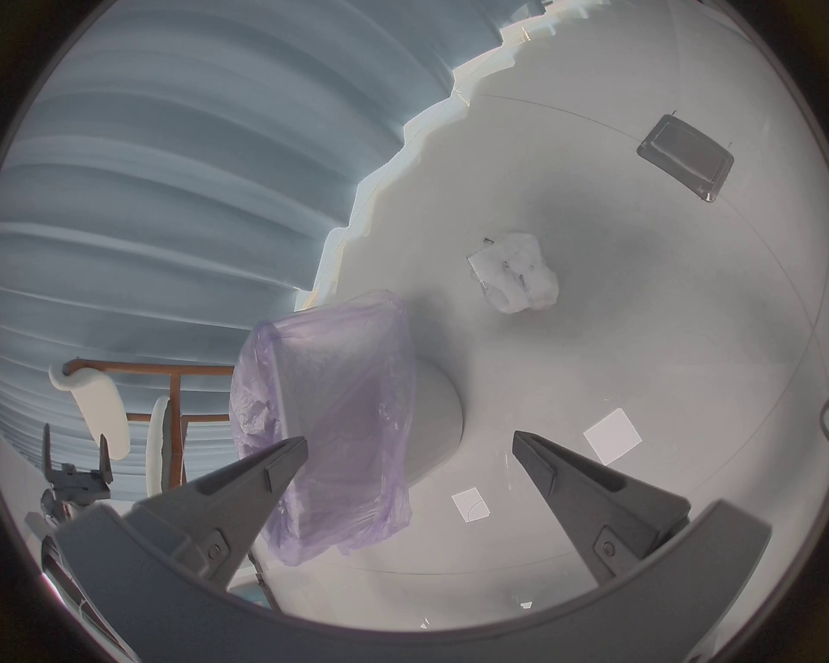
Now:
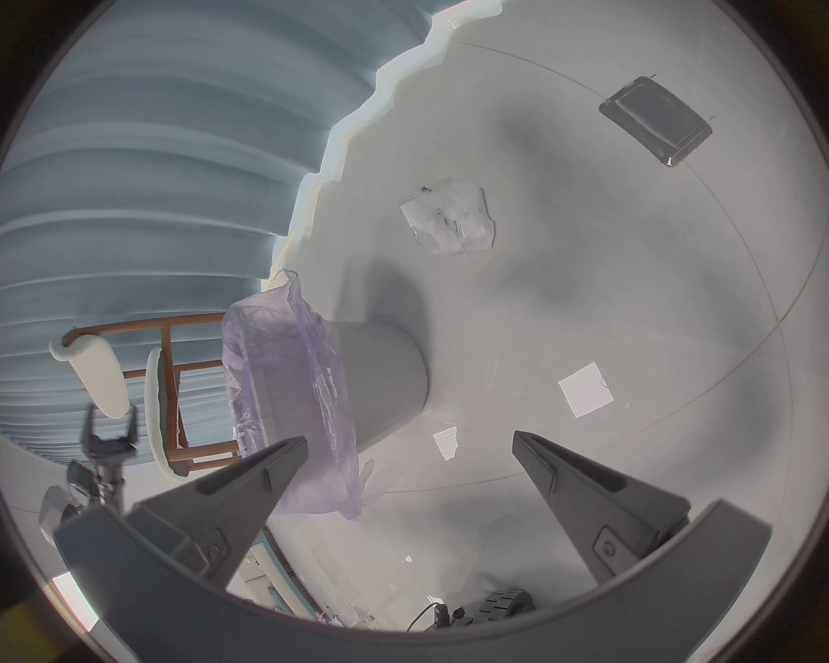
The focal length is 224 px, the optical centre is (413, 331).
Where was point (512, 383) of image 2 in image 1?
[591, 448]
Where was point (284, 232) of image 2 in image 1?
[308, 287]
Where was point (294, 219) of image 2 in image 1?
[319, 274]
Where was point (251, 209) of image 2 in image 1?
[276, 261]
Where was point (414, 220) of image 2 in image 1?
[484, 274]
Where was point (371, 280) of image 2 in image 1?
[413, 340]
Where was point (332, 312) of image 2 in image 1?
hidden
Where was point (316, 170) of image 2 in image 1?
[345, 224]
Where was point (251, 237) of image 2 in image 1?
[275, 290]
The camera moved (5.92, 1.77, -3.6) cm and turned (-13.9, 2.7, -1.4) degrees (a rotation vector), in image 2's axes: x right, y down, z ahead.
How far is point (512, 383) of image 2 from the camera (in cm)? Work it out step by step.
In image 1: (591, 448)
Lens distortion: too large to triangulate
Depth ≈ 25.1 cm
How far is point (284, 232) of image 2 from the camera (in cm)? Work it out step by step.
In image 1: (308, 287)
Lens distortion: too large to triangulate
Depth ≈ 57.7 cm
